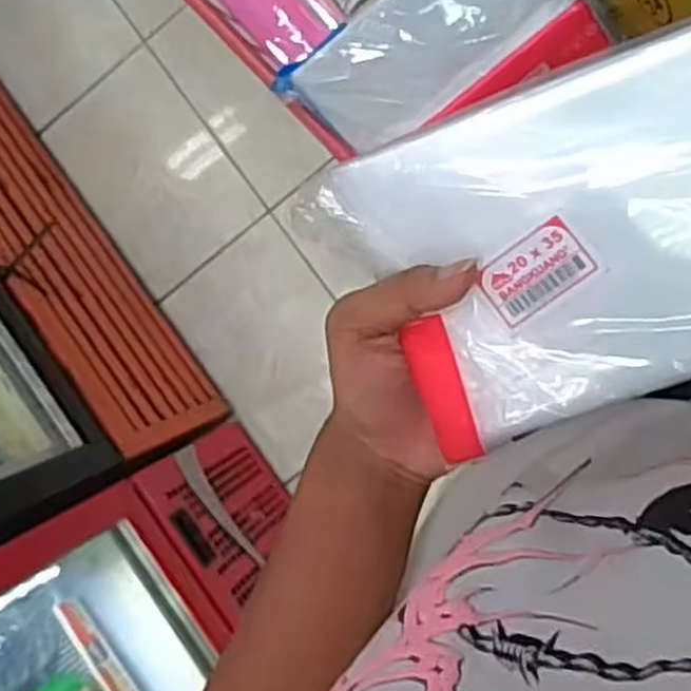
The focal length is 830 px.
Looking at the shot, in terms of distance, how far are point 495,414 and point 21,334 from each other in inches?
40.58

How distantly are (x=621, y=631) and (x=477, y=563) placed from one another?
6.0 centimetres

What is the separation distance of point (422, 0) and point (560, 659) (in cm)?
46.0

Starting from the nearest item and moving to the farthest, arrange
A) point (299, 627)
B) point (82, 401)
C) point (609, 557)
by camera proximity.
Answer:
1. point (609, 557)
2. point (299, 627)
3. point (82, 401)

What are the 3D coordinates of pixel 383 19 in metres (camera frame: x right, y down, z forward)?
(0.028, -0.243, 0.589)

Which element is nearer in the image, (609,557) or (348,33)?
(609,557)

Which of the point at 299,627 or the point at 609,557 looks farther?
the point at 299,627

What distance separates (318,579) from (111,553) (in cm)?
85.0

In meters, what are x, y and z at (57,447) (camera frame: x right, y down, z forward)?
(-0.368, 0.123, 1.191)

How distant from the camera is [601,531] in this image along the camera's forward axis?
349 mm

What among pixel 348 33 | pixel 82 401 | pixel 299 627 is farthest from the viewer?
pixel 82 401

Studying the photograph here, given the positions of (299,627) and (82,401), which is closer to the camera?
(299,627)

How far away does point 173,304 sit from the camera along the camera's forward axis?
1542 millimetres

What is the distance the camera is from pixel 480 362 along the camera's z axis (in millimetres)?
340

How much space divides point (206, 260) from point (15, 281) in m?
0.354

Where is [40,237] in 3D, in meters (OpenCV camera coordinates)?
(-0.448, -0.170, 1.306)

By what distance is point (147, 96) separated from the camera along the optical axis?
4.874ft

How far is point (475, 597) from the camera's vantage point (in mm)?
319

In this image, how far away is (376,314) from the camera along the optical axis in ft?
1.107

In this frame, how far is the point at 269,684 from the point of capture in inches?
15.33

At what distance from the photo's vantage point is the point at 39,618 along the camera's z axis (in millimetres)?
1144

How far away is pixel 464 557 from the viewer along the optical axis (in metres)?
0.340
